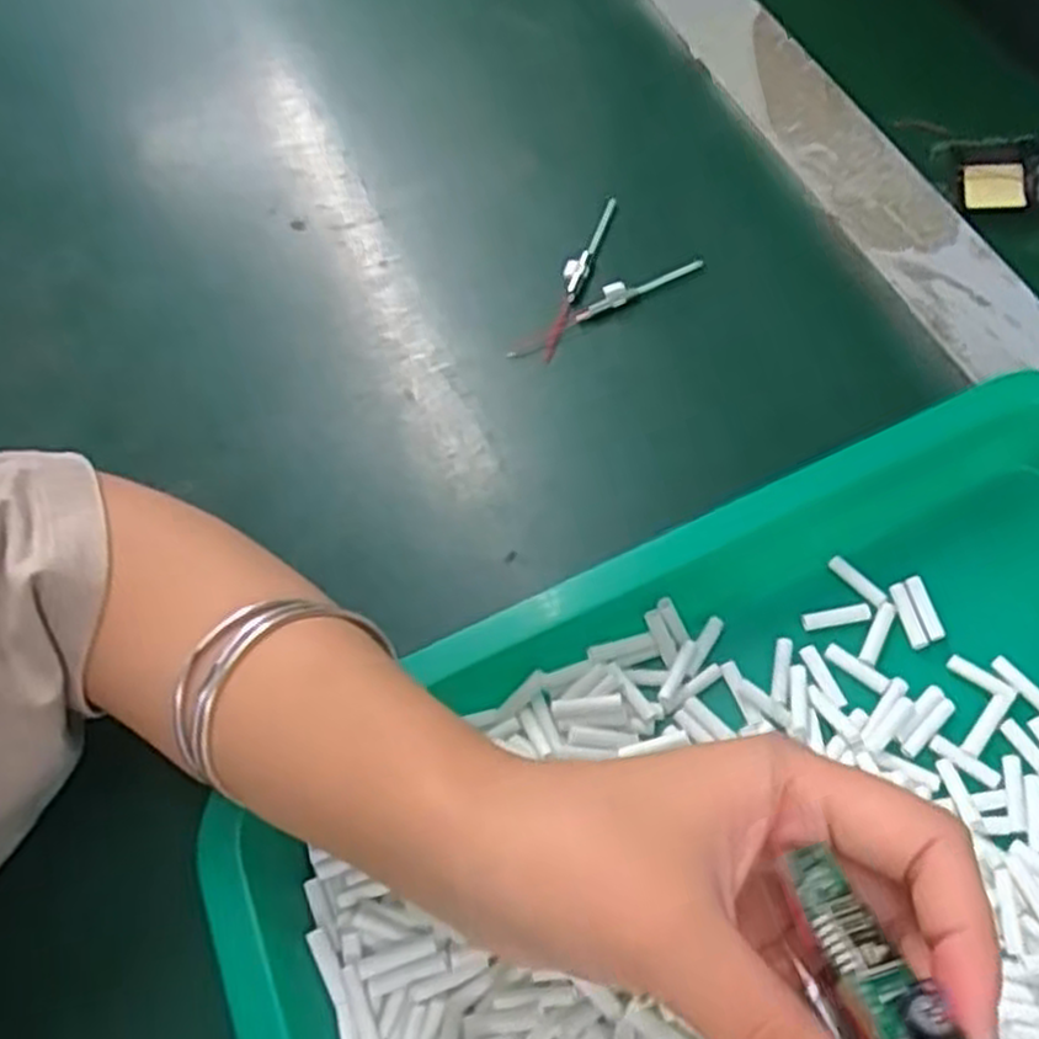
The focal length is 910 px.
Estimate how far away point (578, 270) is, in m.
0.393
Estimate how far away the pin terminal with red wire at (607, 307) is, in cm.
38.7
